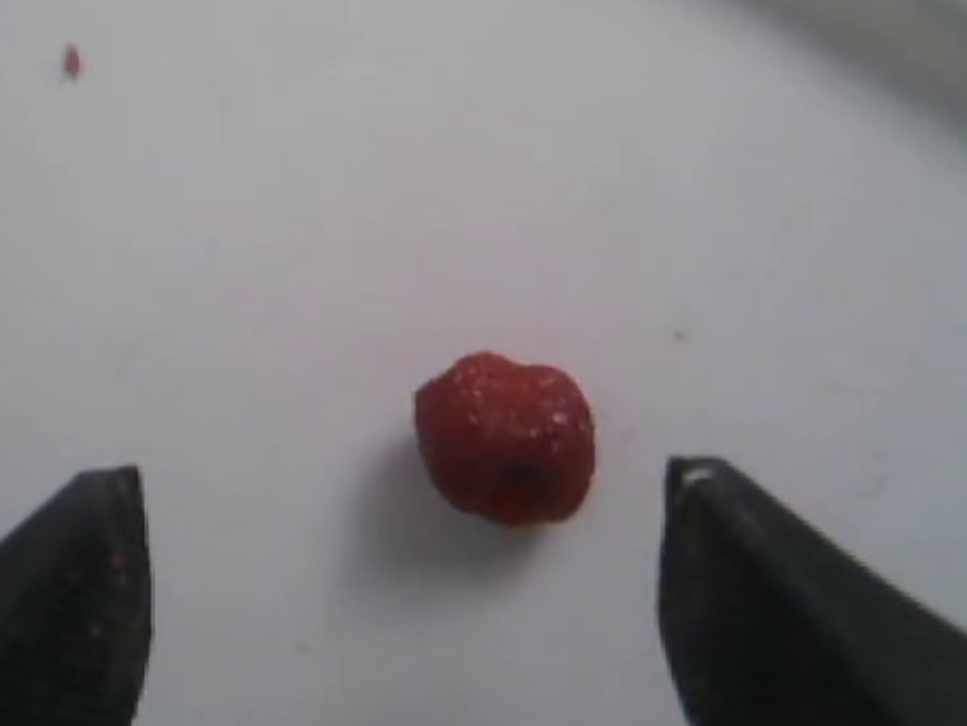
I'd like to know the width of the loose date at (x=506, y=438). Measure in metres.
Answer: 0.025 metres
